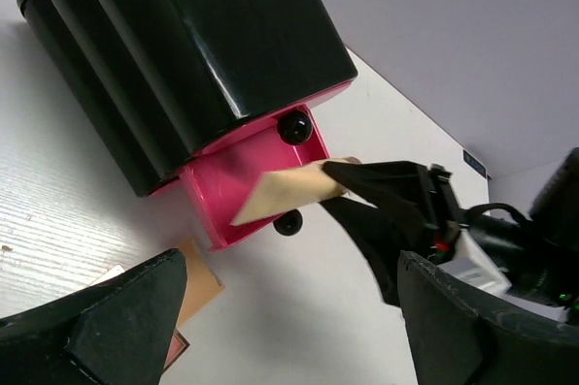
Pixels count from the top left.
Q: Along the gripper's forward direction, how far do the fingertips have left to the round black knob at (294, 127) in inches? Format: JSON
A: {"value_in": 7.0}
